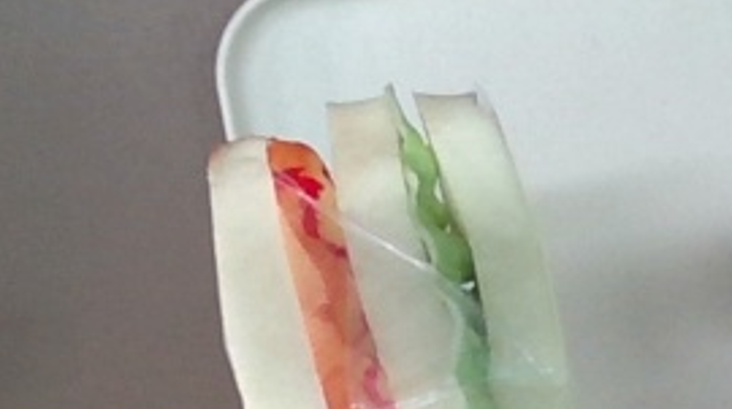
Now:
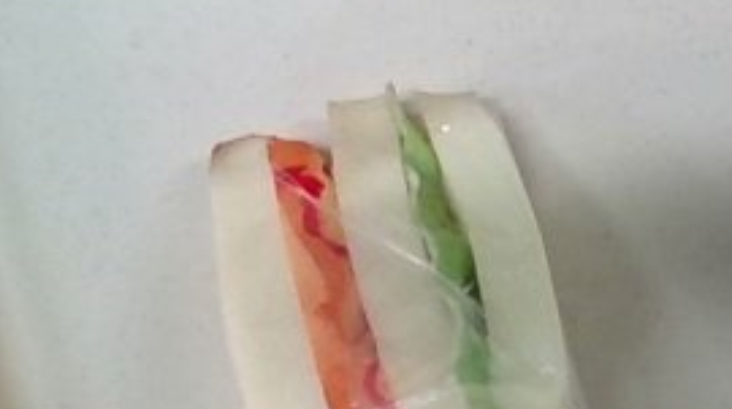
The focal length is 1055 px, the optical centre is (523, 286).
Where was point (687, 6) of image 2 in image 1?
[646, 110]
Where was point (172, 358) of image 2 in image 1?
hidden
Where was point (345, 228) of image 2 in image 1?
moved
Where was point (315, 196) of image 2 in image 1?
moved
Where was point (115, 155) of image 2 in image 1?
hidden
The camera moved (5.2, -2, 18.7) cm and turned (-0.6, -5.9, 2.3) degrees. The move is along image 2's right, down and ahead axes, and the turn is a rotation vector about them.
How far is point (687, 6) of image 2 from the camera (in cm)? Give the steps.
In image 1: (646, 110)
Lens distortion: small
Corrected for the turn = (646, 110) rotated by (0.6, 5.9, -2.3) degrees = (751, 88)
Shift in y = 88 − 6 = 82 px
Pixels from centre = 88 − 286 = -198 px
Depth = (focal length × move down − pixels from centre × move ahead) ÷ shift = (1055 × (-2) − (-198) × 18.7) ÷ 82 = (-2110 − (-3702.6)) ÷ 82 = 1592.6 ÷ 82 = 19.4 cm
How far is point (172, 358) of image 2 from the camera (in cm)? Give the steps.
In image 1: hidden, so can't triangulate
Depth by eye ≈ 20.6 cm
